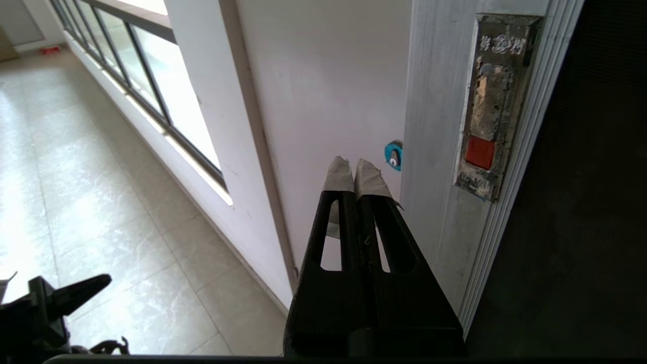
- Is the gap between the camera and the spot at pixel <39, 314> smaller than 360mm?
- No.
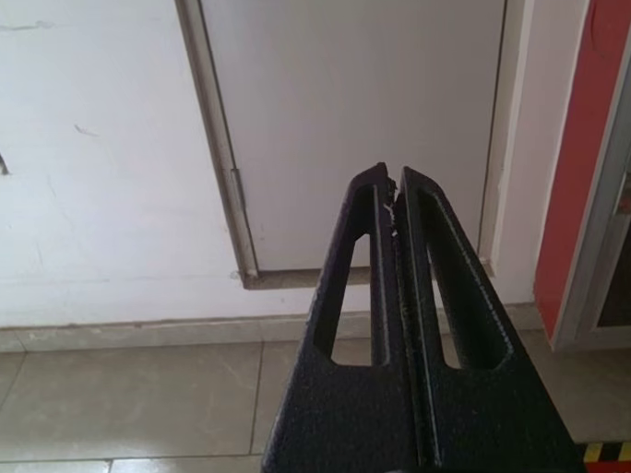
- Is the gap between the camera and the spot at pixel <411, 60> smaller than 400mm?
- No.
